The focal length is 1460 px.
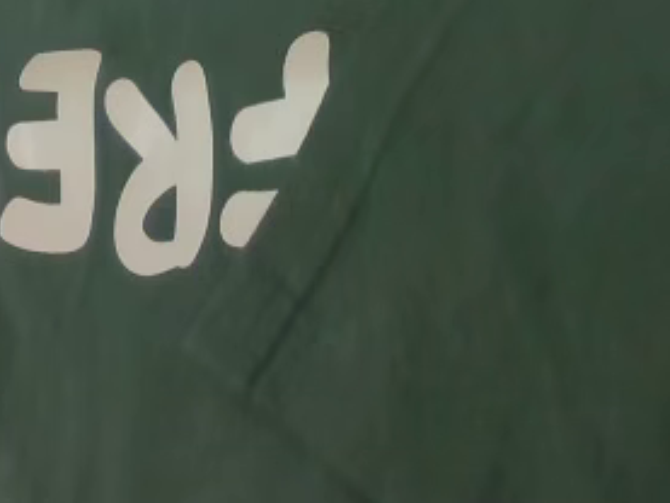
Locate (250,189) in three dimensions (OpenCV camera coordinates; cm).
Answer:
(-2.0, -1.4, 33.8)

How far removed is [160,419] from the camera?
1.115ft

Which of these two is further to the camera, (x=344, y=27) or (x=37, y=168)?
(x=37, y=168)

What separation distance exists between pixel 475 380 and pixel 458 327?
0.038 ft

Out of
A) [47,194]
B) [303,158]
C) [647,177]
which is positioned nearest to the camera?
[647,177]

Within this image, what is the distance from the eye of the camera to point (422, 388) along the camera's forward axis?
295 millimetres

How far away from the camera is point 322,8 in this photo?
0.336 meters

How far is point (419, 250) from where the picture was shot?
0.994 ft

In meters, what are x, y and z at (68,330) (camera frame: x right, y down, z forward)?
(-0.066, 0.020, 0.367)

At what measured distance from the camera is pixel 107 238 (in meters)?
0.367

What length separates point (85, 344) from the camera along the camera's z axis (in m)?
0.362

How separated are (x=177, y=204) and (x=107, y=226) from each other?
0.96 inches

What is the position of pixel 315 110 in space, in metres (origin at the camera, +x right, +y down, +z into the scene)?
(-0.004, -0.032, 0.331)

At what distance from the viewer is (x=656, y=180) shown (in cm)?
27.3

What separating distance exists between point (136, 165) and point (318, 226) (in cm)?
6.5

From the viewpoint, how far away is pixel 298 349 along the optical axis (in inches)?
12.52

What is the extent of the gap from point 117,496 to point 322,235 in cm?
8.0

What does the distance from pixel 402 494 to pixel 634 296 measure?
0.203ft

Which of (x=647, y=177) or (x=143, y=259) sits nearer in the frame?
(x=647, y=177)

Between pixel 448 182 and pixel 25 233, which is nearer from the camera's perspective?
pixel 448 182

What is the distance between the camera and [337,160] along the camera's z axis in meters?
0.323

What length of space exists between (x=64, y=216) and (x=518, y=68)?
0.137 m

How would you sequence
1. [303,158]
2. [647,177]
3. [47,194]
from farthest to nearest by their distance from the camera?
[47,194] > [303,158] > [647,177]
